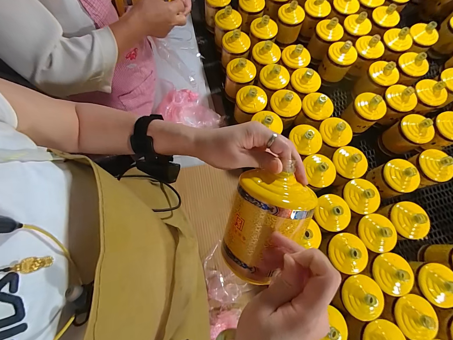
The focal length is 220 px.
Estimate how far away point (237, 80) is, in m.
0.719
